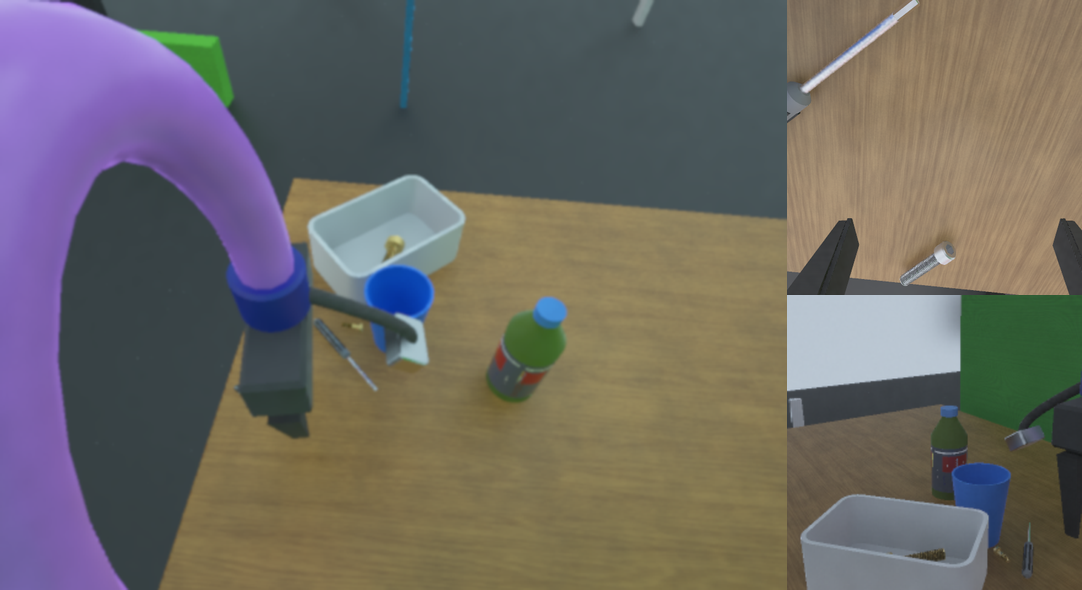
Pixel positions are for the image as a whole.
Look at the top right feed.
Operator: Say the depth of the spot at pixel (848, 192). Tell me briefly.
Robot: Estimated at 17.1cm.
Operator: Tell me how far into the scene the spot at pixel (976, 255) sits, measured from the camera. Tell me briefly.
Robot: Estimated at 20.0cm.
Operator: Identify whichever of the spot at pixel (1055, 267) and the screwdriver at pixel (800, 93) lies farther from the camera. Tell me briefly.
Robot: The more distant is the spot at pixel (1055, 267).
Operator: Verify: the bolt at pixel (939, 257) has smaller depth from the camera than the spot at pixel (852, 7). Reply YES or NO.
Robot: NO
